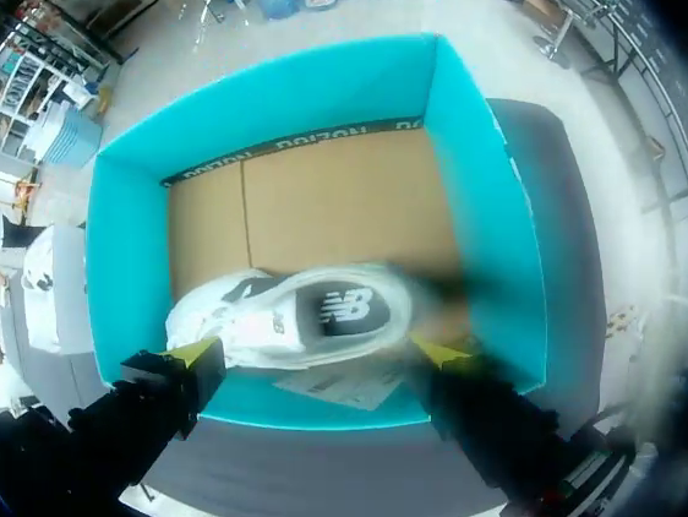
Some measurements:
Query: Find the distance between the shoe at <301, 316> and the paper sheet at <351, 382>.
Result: Straight line: 2.9 in.
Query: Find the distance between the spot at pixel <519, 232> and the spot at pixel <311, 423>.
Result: Straight line: 7.5 in.
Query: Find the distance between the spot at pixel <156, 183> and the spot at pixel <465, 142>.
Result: Straight line: 15.7 in.
